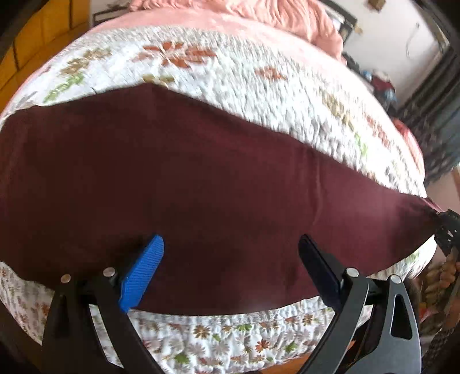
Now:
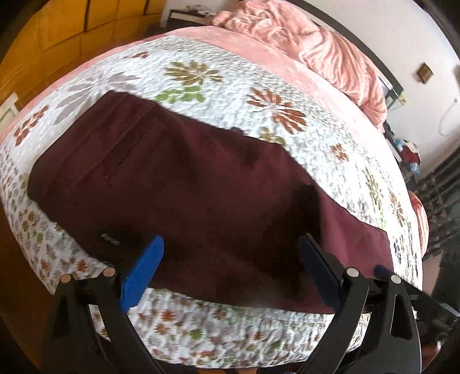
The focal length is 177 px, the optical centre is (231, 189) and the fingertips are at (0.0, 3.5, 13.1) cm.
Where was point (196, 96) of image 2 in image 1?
[75, 81]
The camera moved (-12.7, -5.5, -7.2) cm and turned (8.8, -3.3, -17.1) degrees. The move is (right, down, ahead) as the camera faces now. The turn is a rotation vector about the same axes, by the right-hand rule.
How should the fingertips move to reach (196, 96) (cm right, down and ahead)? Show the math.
In image 1: (75, 81)
Lens distortion: too large to triangulate
Depth ≈ 28.2 cm
Right of the camera ≈ -6.3 cm
Down from the camera ≈ -16.6 cm
Offset = (right, down, depth) - fingertips = (-6.3, -16.6, 28.2) - (0.0, 3.5, 13.1) = (-6.3, -20.1, 15.1) cm
Between the fingers? no
